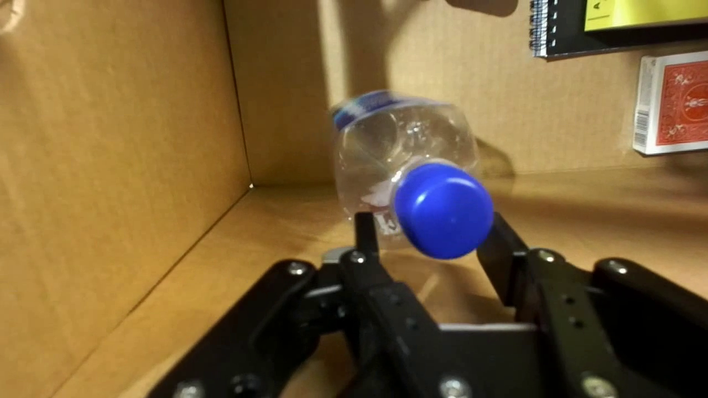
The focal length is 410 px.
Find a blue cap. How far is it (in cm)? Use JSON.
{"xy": [445, 210], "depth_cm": 13.8}
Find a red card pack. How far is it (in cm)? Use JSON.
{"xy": [683, 104], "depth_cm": 27.3}
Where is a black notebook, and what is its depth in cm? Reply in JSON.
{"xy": [570, 42], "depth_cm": 26.8}
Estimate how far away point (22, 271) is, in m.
0.110
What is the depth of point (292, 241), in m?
0.214
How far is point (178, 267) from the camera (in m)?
0.192
